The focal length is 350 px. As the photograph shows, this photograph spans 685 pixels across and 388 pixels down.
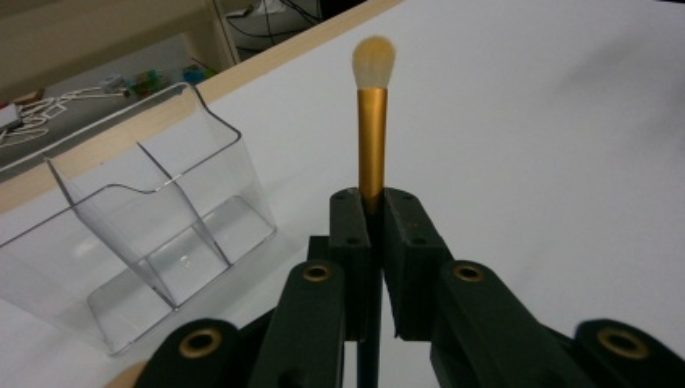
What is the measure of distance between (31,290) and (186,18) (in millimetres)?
1620

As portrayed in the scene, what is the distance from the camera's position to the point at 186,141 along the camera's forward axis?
0.226 meters

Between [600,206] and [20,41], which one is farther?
[20,41]

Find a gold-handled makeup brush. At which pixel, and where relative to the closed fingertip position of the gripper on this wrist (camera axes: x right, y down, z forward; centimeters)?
[372,138], offset (-0.2, -2.2, -2.2)

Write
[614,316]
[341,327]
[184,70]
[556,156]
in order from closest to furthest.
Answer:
[341,327]
[614,316]
[556,156]
[184,70]

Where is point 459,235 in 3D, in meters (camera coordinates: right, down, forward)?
(0.079, 0.027, 0.236)

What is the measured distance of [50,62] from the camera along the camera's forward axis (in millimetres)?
1248

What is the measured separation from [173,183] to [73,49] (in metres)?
1.512

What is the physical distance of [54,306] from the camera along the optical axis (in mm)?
162

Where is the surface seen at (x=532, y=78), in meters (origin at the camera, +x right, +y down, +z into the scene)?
(0.195, -0.120, 0.359)

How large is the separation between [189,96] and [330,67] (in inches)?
9.71

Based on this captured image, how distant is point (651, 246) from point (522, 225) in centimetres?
7.3

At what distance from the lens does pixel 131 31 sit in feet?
4.468

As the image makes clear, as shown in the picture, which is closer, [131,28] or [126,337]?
[126,337]

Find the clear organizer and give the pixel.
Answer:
(154, 235)

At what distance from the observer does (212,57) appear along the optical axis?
1.817 metres

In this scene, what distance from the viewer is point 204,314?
0.214 meters

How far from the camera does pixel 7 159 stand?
1581 mm

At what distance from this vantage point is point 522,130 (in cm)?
30.7
